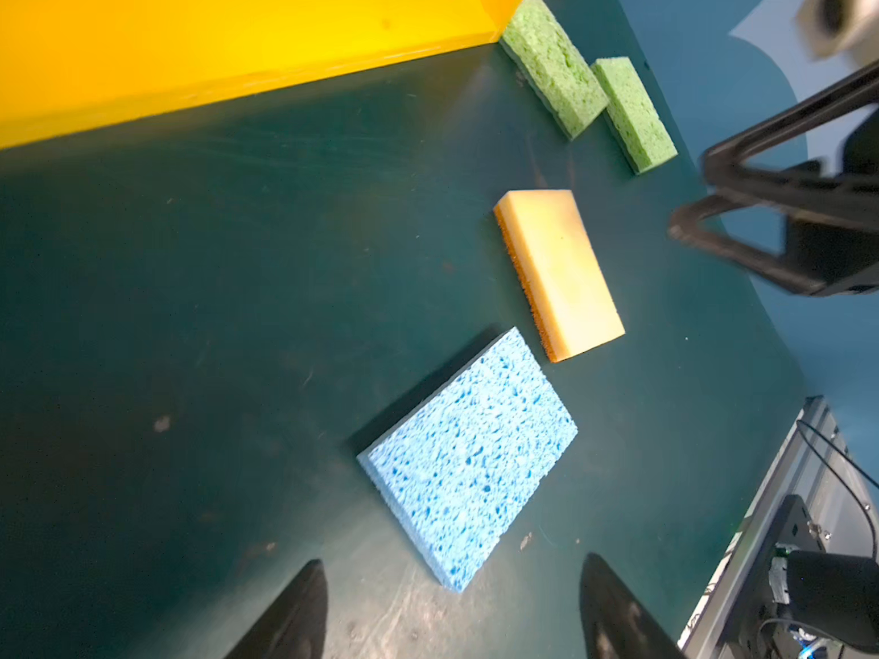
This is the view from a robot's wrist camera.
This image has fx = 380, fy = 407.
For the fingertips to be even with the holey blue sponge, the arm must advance 9.3cm.
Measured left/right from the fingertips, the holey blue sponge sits 1.0cm to the right.
